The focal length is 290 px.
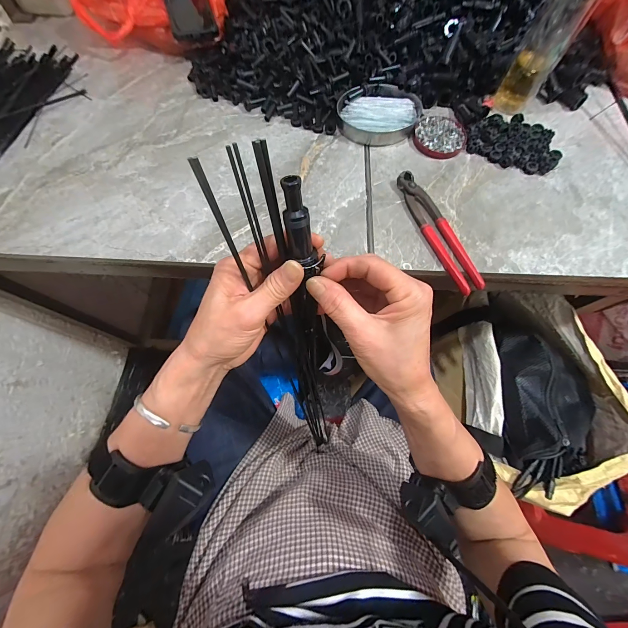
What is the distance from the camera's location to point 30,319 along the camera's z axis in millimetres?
617

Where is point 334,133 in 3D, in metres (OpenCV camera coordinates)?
(0.034, -0.298, 0.475)

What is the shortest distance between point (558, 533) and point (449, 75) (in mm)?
1054

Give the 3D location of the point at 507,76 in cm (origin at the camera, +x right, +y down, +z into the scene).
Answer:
(31.8, -39.0, 47.2)

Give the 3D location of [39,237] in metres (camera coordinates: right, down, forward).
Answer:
(-0.370, -0.103, 0.388)

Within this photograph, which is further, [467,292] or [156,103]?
[156,103]

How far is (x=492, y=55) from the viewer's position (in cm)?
49.5

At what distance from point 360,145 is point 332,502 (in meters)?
0.53

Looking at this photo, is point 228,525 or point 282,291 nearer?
point 282,291

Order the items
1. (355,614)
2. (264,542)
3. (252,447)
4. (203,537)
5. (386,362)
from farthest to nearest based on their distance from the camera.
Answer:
(252,447) > (203,537) > (264,542) > (355,614) > (386,362)

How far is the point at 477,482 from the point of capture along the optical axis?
257mm

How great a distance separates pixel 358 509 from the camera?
1.260ft

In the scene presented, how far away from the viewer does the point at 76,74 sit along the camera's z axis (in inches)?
19.82

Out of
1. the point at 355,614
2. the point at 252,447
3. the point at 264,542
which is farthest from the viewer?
the point at 252,447

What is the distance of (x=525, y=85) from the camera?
1.555 feet

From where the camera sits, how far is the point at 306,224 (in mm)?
204

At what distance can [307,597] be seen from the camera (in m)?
0.28

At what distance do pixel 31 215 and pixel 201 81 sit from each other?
0.34 m

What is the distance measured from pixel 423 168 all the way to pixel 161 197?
401mm

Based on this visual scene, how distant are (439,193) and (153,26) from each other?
575mm

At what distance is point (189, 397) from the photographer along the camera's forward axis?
0.24m

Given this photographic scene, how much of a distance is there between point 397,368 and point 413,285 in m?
0.06

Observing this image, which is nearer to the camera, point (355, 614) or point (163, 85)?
point (355, 614)
